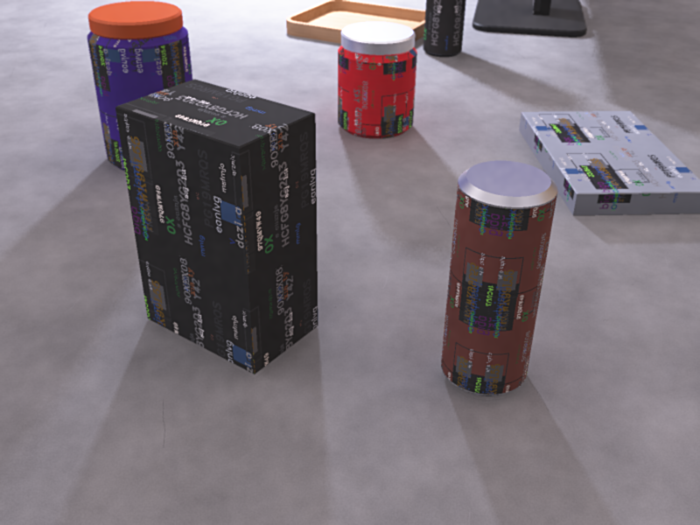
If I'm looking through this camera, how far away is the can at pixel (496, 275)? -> 41.7 centimetres
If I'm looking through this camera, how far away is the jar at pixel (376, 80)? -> 76.6 centimetres
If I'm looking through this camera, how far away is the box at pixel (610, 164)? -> 70.6 centimetres
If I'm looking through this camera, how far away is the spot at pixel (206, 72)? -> 98.5 centimetres
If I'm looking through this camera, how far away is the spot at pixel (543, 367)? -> 49.1 centimetres
